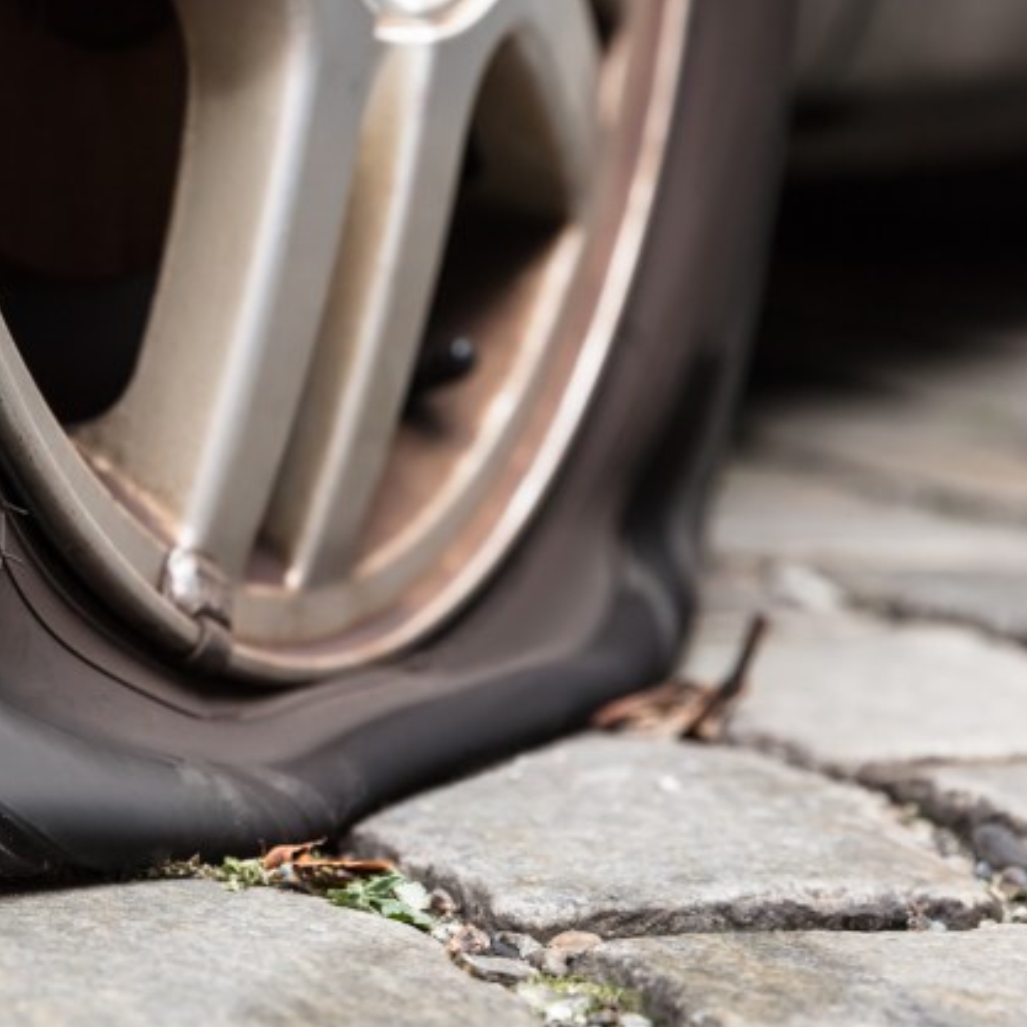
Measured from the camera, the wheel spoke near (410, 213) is 83.9 cm away.
